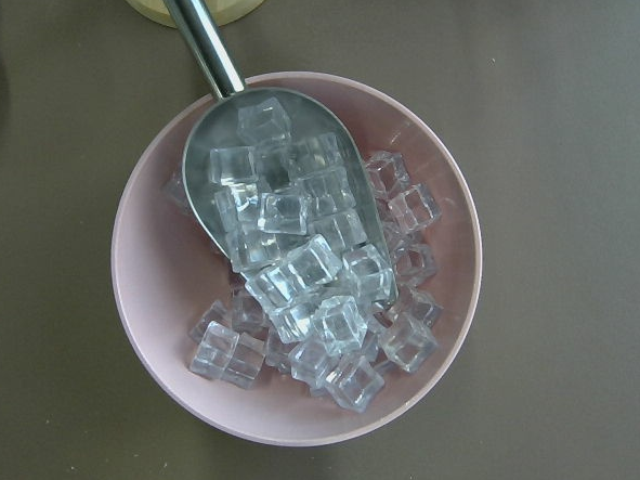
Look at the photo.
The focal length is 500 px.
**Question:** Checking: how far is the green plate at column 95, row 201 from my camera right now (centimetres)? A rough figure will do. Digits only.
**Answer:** Green plate not visible

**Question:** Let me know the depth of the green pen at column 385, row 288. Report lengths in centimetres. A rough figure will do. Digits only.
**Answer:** Not visible

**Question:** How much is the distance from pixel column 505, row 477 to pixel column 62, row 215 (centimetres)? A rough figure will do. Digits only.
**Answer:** 37

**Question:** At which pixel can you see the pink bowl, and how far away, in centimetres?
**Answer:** column 173, row 281, 32 centimetres

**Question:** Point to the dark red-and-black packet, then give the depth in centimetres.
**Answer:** Not visible

